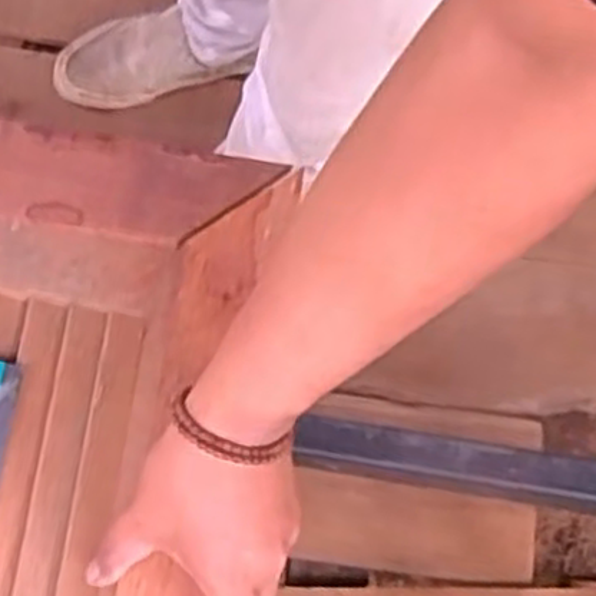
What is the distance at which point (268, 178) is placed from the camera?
0.609 m

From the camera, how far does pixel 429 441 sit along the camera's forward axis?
698mm

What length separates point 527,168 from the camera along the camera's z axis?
351 mm

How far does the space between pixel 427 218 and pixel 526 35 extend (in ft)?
0.247

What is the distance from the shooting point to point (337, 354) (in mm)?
425

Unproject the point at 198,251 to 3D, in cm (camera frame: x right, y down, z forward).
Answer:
(-6.1, -2.8, 58.3)

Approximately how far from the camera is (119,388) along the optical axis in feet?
1.880

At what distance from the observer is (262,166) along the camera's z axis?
61.0 cm

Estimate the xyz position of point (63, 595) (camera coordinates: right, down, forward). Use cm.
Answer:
(-13.1, 16.7, 52.0)

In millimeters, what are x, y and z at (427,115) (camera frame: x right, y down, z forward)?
(45, -64, 362)

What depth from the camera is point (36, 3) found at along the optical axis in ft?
4.006

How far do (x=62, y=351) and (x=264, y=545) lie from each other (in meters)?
0.184

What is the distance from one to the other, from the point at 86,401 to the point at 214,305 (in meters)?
0.096

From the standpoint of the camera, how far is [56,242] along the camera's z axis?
0.585 m

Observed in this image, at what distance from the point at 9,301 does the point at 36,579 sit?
0.560ft

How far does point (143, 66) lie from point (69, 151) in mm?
590

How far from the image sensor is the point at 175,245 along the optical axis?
0.587 metres

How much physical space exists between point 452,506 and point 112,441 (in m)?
0.612
